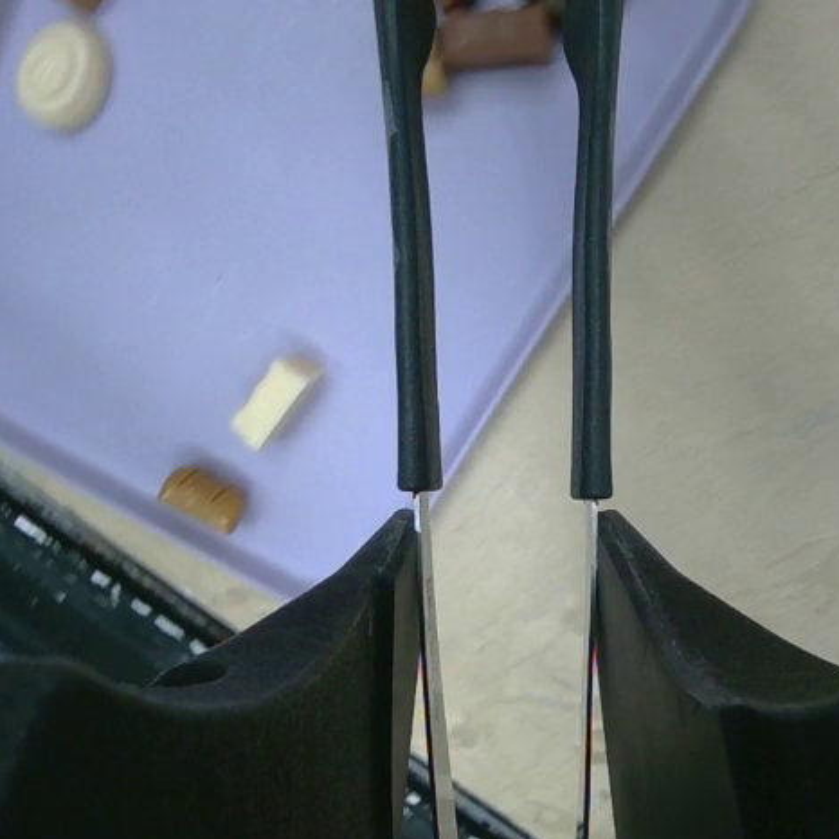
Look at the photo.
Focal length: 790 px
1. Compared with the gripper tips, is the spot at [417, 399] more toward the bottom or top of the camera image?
The spot at [417, 399] is nearer the top of the camera image than the gripper tips.
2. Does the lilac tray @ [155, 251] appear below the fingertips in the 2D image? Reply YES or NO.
NO.
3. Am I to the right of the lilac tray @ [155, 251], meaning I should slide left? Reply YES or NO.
YES
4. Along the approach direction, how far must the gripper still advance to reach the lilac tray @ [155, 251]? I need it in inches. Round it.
Around 6 inches to go.
